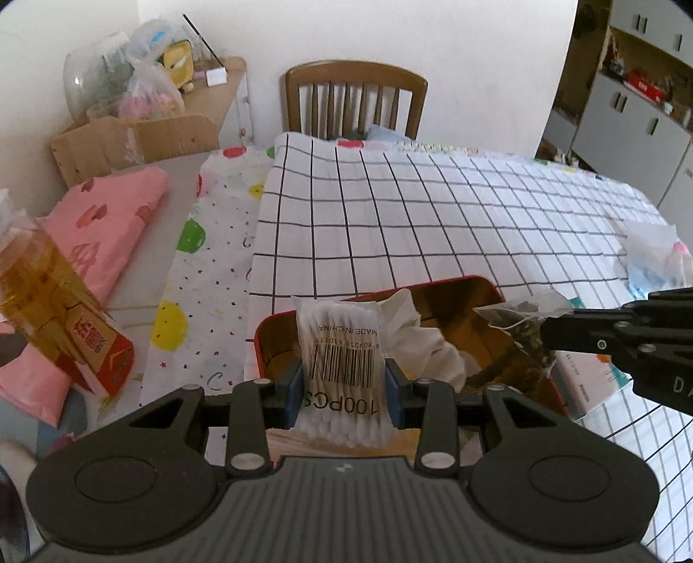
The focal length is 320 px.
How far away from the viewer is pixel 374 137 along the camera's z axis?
94.0cm

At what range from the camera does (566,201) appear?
1.479 feet

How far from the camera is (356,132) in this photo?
1.039 m

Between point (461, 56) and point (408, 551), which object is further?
point (461, 56)

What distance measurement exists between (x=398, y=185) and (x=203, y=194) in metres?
0.264

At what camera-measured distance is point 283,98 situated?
3.209 feet

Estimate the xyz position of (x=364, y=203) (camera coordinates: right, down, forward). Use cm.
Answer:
(2.7, -10.4, 39.2)

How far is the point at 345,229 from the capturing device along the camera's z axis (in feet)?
1.186

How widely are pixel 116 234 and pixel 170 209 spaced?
3.27 inches

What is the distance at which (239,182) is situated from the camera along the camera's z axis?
0.408 meters

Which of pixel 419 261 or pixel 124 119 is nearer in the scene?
pixel 419 261

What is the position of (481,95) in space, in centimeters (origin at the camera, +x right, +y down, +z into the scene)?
(55.7, -77.4, 104.3)

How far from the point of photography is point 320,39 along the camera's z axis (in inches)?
32.68

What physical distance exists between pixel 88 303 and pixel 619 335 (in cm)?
33.2

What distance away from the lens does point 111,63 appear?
1.208 feet

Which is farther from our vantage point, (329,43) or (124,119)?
(329,43)

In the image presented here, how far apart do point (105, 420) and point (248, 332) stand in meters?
0.158

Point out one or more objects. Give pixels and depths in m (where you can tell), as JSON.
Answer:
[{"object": "wooden chair", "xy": [355, 100], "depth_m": 0.982}, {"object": "amber bottle", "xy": [51, 303]}, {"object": "red tin", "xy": [494, 295], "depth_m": 0.235}]
